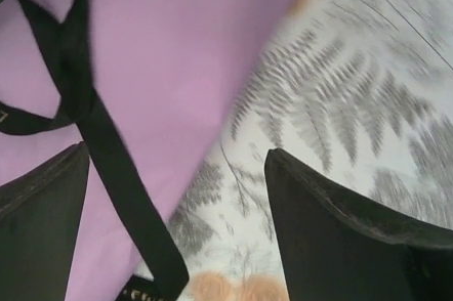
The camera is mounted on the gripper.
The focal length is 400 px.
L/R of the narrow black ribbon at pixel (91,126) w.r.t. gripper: left
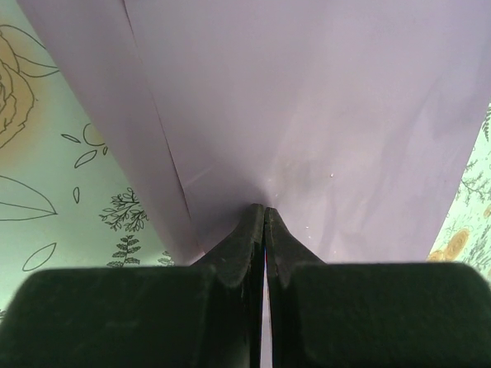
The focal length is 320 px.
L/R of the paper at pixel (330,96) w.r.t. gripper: right
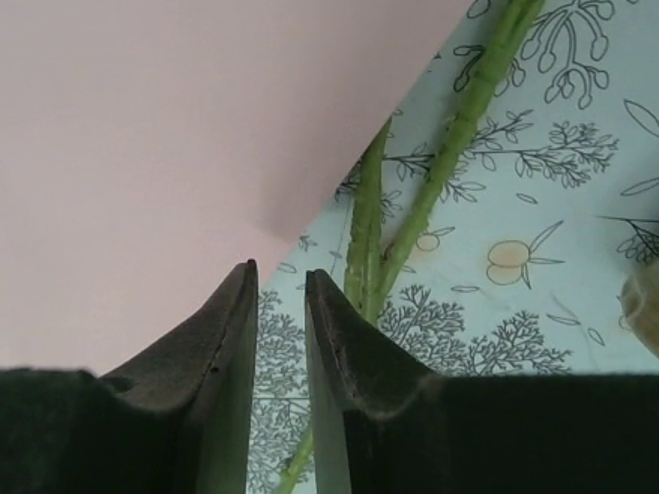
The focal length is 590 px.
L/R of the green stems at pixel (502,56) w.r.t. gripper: right
